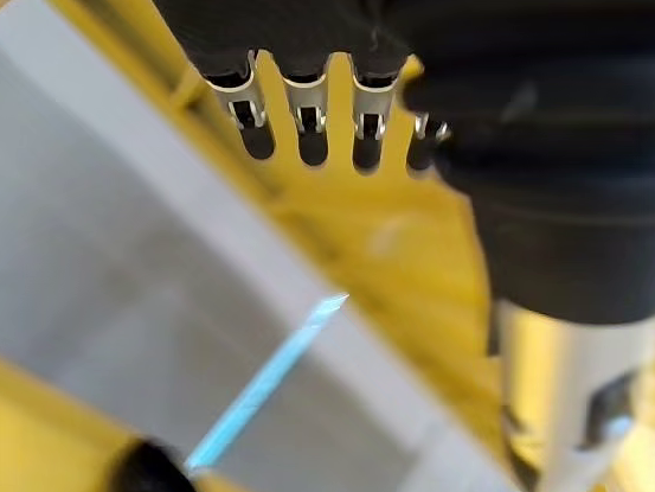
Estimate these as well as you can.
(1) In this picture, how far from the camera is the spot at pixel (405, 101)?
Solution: 0.067 meters
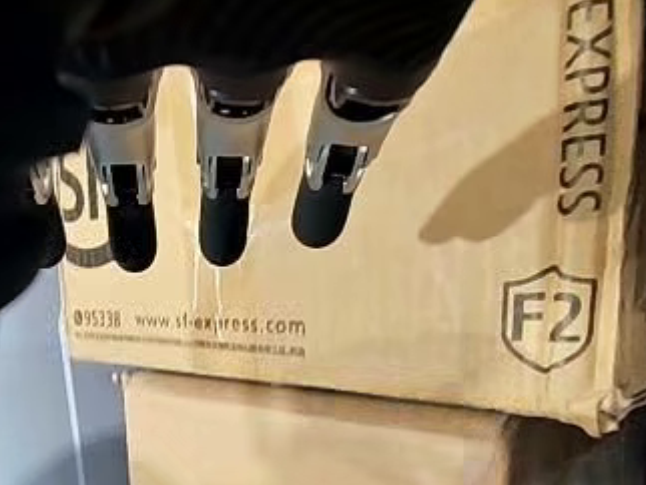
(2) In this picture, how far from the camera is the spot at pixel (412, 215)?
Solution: 0.230 meters
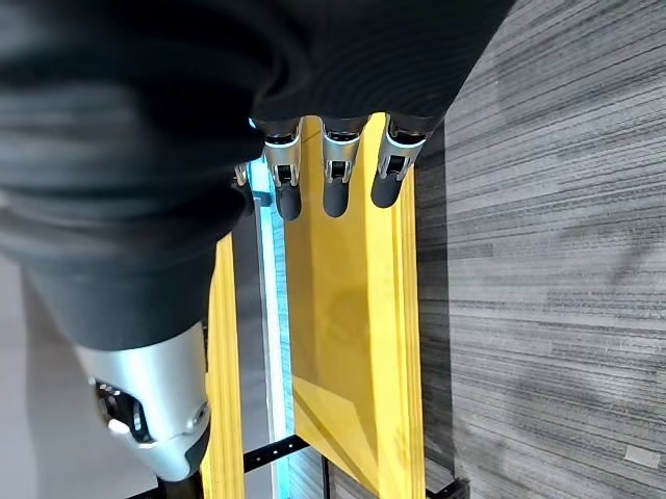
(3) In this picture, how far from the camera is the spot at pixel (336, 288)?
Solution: 0.687 meters
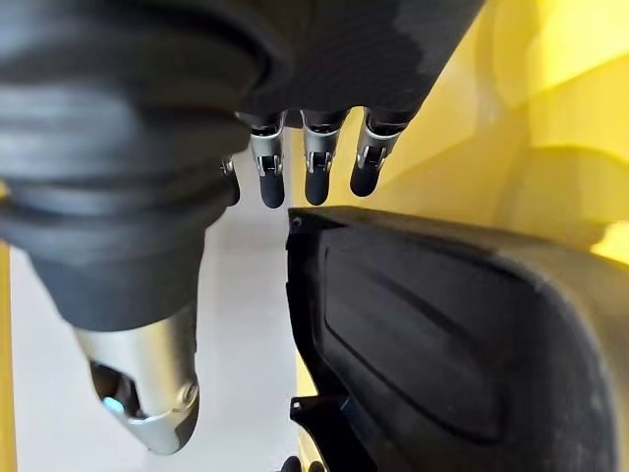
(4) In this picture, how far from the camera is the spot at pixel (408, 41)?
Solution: 0.066 meters
